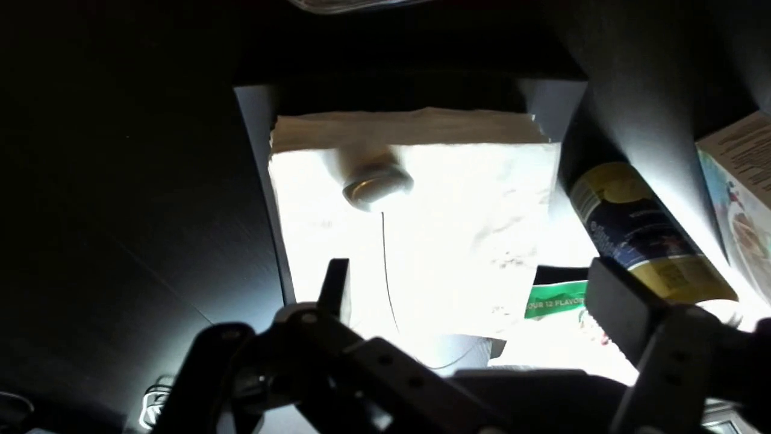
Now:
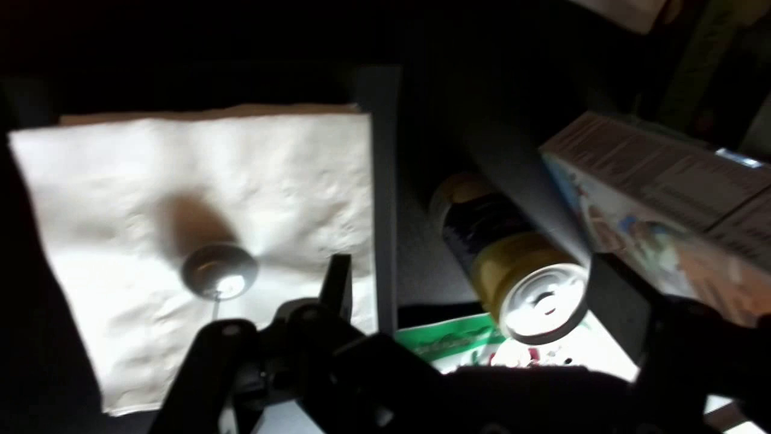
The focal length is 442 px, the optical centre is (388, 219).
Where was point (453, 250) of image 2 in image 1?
[597, 246]
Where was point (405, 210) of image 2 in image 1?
hidden
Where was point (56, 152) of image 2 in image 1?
[298, 170]
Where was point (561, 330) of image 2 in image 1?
hidden
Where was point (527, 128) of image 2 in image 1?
[689, 123]
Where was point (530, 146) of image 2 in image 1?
[687, 139]
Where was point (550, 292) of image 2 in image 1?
hidden
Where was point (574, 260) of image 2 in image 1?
[731, 294]
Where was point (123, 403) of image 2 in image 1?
hidden
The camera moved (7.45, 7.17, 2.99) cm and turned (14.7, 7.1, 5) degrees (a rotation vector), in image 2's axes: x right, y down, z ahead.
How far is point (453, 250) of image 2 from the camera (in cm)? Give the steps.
In image 1: (597, 246)
Lens distortion: small
Without the rotation = (597, 246) rotated by (-14.7, -7.1, -5) degrees = (547, 344)
Shift in x = 547 - 453 = 94 px
Pixels from centre = 547 - 388 = 159 px
Depth = (focal length * move right - pixels from centre * move ahead) / shift = (442 * 7.45 - 159 * 2.99) / 94 = (3292.9 - 475.41) / 94 = 2817.49 / 94 = 30.0 cm
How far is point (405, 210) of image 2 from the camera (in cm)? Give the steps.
In image 1: hidden, so can't triangulate
Depth by eye ≈ 35.5 cm
